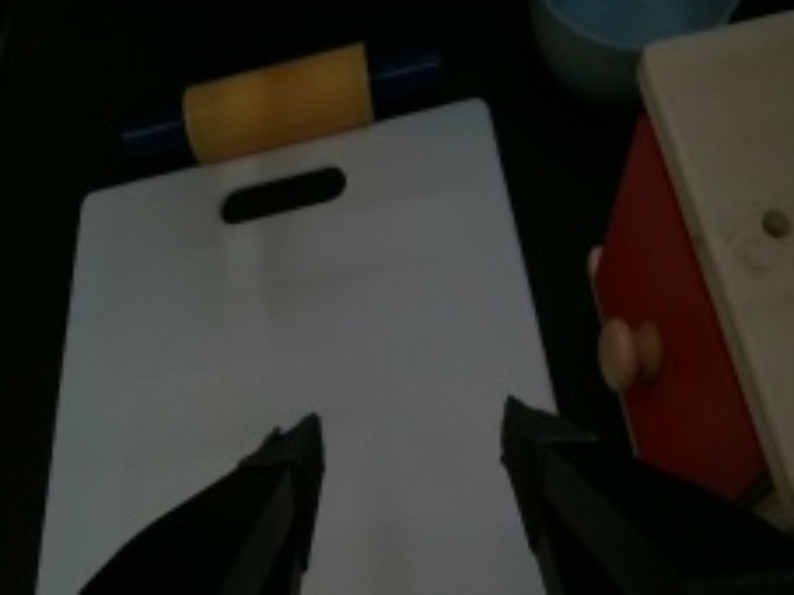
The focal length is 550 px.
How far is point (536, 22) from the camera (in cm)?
31.8
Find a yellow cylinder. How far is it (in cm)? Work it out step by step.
Pixel: (327, 92)
Endpoints: (186, 128), (369, 82)
Size in pixels = √((369 - 186)² + (128 - 82)²) = 189 px
Actual size ≈ 11.1 cm
Distance from the camera = focal length × actual size / size in pixels = 550 × 11.1 / 189 = 32.3 cm
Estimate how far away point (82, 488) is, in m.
0.284
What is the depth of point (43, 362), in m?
0.316
